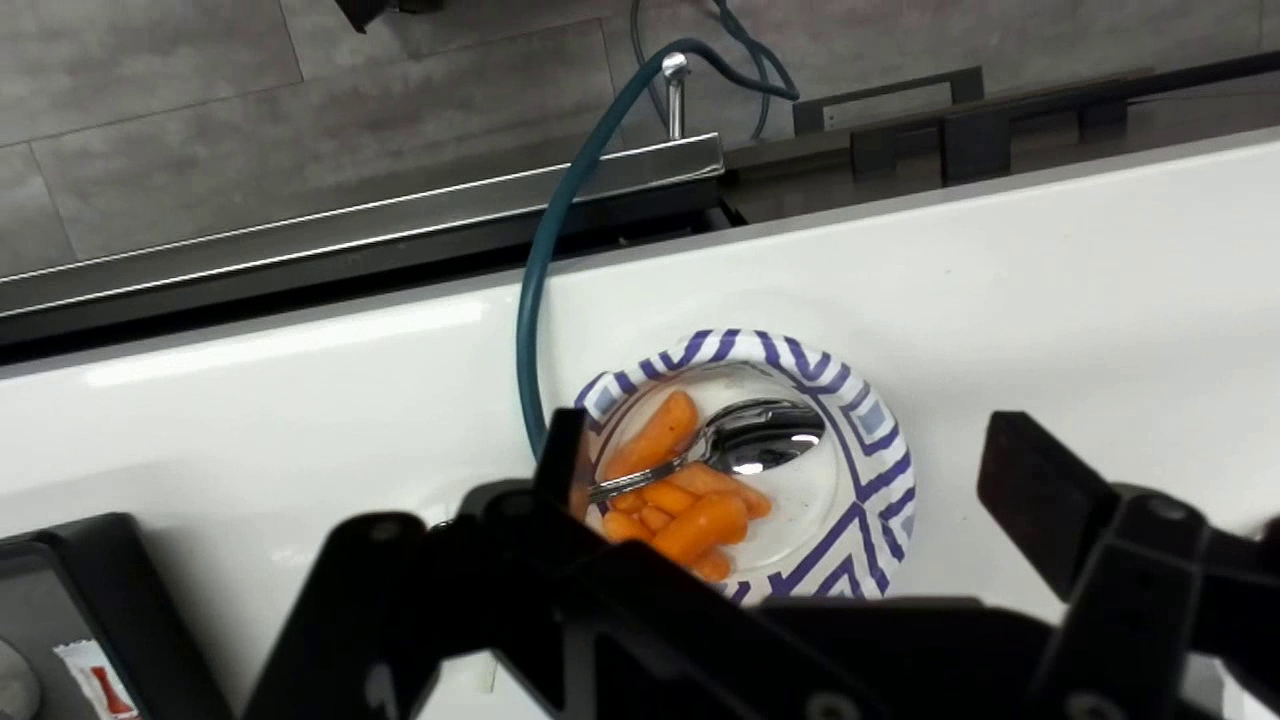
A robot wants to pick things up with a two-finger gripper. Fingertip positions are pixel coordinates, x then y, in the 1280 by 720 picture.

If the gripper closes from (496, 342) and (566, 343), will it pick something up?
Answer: Yes

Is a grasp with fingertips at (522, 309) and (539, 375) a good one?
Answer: No

